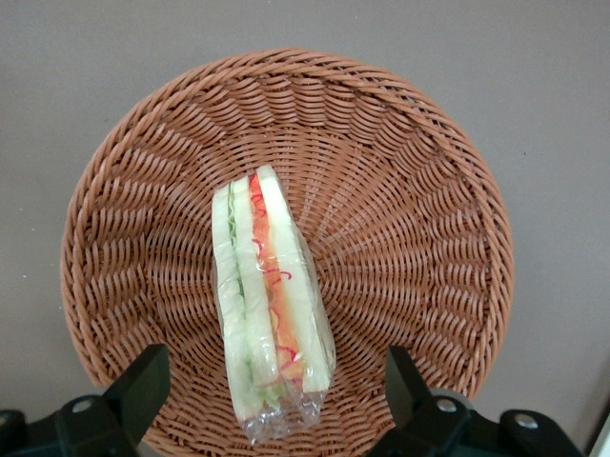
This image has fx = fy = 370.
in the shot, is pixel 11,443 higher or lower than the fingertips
lower
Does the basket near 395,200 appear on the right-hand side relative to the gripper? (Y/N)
Y
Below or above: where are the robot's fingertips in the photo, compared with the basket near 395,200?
below
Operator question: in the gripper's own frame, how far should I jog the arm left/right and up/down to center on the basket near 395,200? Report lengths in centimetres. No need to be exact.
8 to the right, 6 up
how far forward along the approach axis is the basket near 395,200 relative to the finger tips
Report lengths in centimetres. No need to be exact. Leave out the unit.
12
